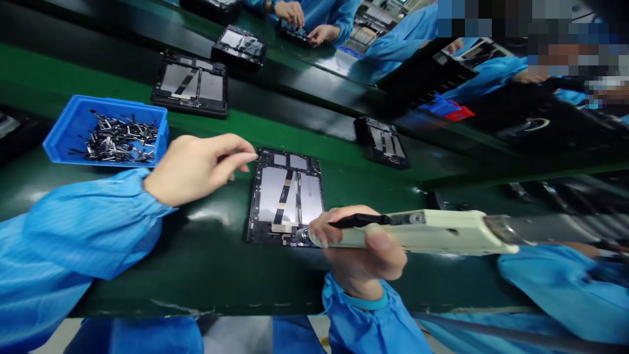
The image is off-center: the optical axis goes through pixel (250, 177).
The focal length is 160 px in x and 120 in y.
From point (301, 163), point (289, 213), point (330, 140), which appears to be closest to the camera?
point (289, 213)

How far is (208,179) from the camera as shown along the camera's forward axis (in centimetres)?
14.2

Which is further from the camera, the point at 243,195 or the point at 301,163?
the point at 301,163

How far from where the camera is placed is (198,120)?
37.3 centimetres

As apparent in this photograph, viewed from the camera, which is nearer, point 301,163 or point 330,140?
point 301,163

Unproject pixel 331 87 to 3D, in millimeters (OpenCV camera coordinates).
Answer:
(363, -533, 692)

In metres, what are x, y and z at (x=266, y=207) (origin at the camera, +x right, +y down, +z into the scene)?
(0.028, 0.069, 0.268)

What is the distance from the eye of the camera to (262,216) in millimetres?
257

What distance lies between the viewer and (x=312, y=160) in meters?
0.357

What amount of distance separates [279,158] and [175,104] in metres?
0.264

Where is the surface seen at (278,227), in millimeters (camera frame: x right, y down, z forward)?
(47, 111, 259)

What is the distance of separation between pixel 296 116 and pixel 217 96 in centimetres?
27.4

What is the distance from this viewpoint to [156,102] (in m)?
0.316

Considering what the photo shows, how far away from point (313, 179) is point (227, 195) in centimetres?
18.9

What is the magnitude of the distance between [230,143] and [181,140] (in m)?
0.043

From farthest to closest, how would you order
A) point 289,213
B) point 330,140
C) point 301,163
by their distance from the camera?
1. point 330,140
2. point 301,163
3. point 289,213

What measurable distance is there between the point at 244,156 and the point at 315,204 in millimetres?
216

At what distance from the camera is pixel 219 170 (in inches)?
6.00

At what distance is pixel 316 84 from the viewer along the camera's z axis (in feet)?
2.186

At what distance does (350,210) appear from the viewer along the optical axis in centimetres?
15.8

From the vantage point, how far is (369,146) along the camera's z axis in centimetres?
48.3

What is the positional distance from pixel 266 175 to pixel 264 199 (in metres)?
0.062
